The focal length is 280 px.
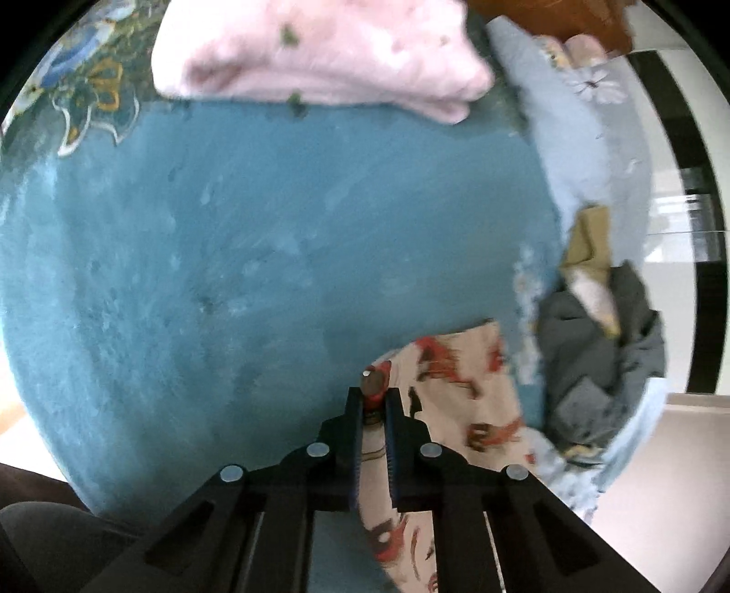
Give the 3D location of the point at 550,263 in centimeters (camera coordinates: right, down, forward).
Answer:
(30.0, -9.4, 38.7)

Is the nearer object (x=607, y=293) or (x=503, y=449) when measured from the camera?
(x=503, y=449)

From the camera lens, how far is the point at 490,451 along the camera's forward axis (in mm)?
236

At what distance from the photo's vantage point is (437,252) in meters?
0.227

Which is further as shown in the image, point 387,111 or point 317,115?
point 387,111

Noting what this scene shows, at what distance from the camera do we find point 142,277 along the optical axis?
0.352ft

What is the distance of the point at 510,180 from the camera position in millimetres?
320

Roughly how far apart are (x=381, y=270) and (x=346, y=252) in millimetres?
30

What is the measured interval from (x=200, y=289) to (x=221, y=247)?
25mm

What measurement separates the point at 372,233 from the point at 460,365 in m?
0.123

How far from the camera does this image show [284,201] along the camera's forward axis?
0.152 meters

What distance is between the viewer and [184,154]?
0.113m

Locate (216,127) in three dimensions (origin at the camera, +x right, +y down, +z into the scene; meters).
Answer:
(-0.093, -0.118, 0.122)

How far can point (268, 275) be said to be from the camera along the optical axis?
148mm

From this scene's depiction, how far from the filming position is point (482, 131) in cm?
28.8

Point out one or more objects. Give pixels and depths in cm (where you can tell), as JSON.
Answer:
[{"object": "folded pink cloth", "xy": [319, 50]}, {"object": "teal blanket", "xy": [228, 237], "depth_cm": 13.4}]

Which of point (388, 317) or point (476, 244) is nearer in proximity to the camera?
point (388, 317)

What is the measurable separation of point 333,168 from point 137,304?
14.8 centimetres
